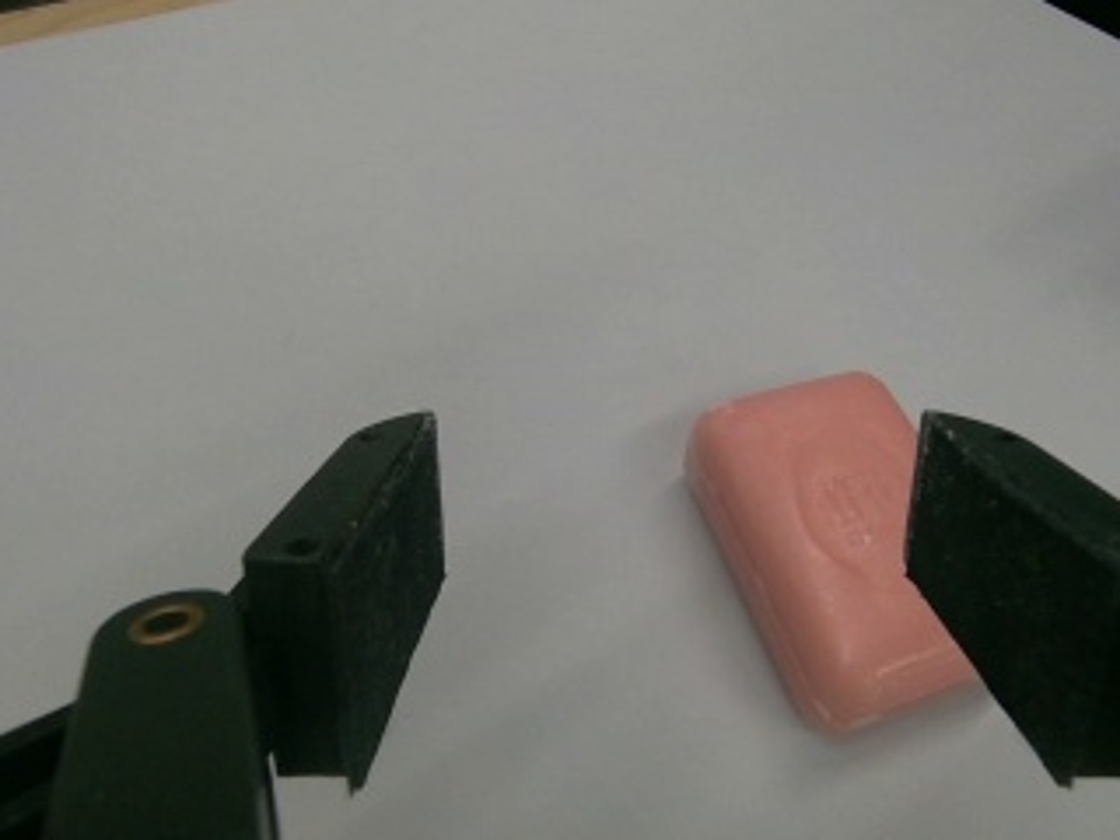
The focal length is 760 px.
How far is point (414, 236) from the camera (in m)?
0.25
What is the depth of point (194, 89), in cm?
28.7
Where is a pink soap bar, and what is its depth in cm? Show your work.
Location: (799, 449)
Edges: (773, 389), (903, 706)
Size in the image = √((903 − 773)² + (706 − 389)²) = 343 px
True size ≈ 7.5 cm
Depth = focal length × true size / size in the image = 760 × 7.5 / 343 = 16.6 cm
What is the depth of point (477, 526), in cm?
18.6
